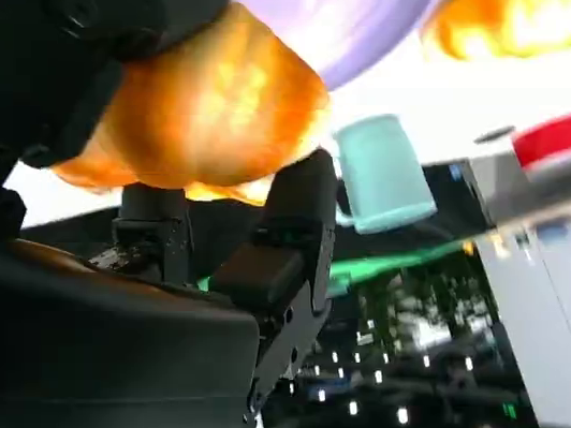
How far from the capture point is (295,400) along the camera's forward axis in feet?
14.971

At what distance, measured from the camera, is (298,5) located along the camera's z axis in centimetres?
21.1

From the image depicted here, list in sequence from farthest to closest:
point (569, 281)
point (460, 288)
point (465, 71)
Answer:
point (460, 288) > point (569, 281) > point (465, 71)

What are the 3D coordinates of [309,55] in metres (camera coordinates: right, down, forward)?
(0.014, -0.095, 0.251)

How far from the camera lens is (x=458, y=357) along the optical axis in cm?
429.3

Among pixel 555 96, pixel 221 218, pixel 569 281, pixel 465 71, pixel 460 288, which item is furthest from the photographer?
pixel 460 288

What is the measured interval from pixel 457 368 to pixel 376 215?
4.509 meters

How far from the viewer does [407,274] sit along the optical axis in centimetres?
422.1

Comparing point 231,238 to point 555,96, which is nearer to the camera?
point 555,96

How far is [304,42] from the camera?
0.786 feet

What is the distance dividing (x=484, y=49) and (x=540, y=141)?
40.9 centimetres

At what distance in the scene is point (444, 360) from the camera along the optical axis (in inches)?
170.72

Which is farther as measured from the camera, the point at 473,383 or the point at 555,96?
the point at 473,383

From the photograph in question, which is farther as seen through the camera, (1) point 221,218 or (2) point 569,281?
(2) point 569,281

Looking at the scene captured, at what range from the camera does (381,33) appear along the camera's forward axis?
23.3cm

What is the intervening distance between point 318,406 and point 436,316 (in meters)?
1.585

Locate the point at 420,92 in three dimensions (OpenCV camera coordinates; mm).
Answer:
(118, -107, 374)

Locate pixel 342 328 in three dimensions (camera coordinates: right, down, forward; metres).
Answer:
(0.591, 1.194, 4.405)

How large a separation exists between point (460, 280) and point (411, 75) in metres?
4.068

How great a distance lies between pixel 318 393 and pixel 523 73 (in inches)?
182.39

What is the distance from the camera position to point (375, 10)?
223 millimetres

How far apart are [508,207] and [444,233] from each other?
110.0 cm

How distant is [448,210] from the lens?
102.6 cm
